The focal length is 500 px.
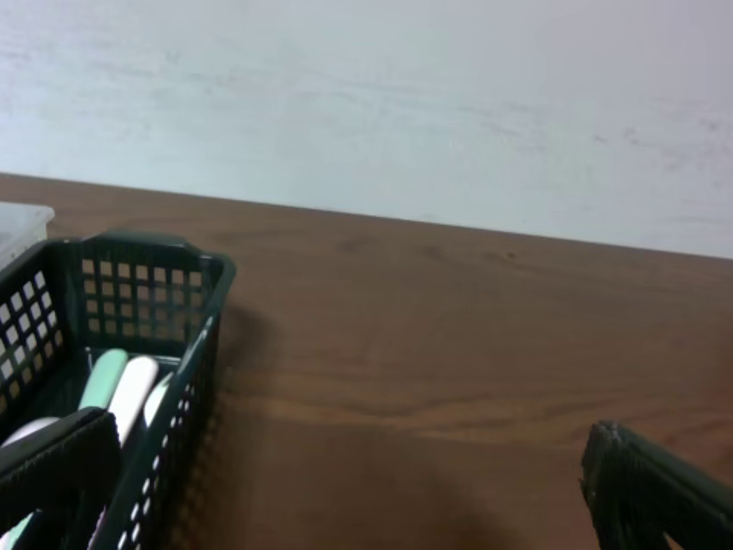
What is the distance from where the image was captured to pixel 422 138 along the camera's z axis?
58.1cm

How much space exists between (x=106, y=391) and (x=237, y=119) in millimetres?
362

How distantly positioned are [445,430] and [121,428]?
0.204 metres

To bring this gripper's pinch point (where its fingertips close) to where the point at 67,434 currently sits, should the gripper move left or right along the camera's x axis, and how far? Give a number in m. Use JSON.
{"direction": "left", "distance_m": 0.047}

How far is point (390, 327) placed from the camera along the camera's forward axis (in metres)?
0.430

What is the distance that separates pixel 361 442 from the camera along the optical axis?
31.7cm

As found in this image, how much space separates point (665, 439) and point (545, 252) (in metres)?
0.288

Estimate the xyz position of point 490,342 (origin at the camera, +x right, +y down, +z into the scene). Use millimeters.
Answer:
(106, 58, 430)

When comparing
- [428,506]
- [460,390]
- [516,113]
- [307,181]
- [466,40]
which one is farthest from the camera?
[307,181]

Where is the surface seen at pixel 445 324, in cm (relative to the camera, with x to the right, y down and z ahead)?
(6.9, 4.4, 44.4)

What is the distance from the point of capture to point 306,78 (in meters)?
0.542

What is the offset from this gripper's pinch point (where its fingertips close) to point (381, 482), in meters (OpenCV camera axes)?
(0.012, 0.087, 0.198)

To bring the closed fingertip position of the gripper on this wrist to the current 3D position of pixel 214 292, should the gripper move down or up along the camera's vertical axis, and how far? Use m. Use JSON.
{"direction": "up", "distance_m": 0.024}

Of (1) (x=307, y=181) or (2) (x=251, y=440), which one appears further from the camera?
(1) (x=307, y=181)

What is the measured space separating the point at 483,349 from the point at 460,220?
0.255 metres

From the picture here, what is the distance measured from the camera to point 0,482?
0.066 meters

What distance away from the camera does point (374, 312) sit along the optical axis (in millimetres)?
445

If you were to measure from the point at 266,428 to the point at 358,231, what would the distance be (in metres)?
0.317

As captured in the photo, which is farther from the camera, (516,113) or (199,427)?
(516,113)

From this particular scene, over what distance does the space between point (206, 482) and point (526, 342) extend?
0.937 ft

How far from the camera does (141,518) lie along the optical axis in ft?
0.684

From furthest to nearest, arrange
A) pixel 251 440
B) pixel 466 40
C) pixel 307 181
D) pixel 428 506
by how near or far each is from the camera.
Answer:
pixel 307 181 → pixel 466 40 → pixel 251 440 → pixel 428 506

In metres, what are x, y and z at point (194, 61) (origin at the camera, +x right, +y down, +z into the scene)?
(-0.187, -0.232, 0.529)

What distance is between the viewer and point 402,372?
38.2 cm

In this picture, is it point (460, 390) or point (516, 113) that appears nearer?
point (460, 390)

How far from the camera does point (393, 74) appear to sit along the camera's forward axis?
54.2 cm

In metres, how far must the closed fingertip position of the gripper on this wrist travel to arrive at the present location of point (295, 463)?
0.219
